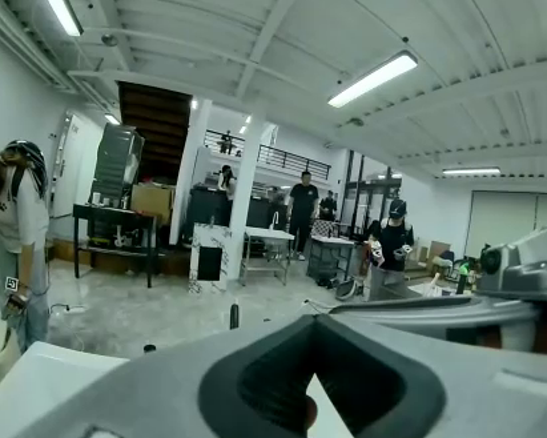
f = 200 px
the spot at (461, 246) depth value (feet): 13.2
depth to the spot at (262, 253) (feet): 12.3
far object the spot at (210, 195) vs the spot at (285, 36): spot at (210, 195)
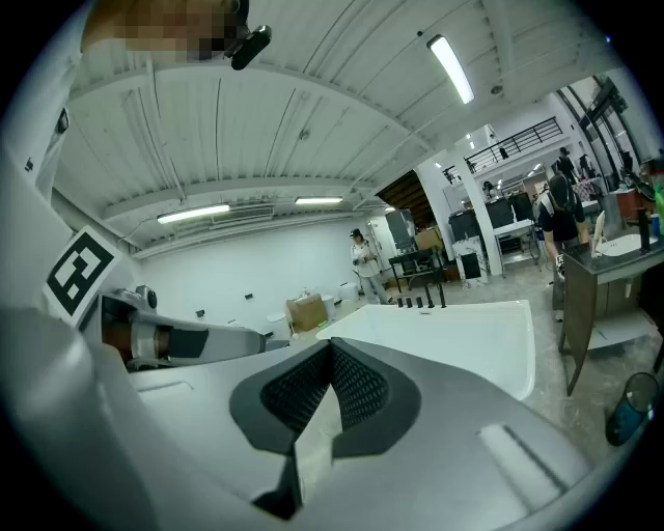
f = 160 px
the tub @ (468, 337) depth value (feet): 2.7
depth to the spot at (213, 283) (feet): 10.0
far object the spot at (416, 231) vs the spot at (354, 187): spot at (416, 231)
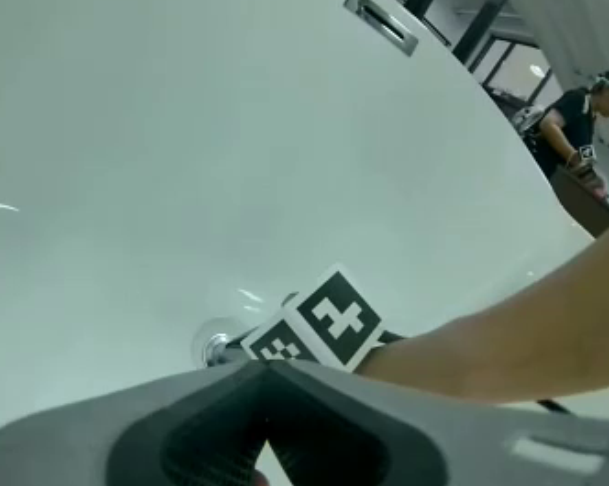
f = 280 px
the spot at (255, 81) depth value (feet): 0.9
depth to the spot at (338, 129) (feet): 1.1
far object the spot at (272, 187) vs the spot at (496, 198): spot at (496, 198)
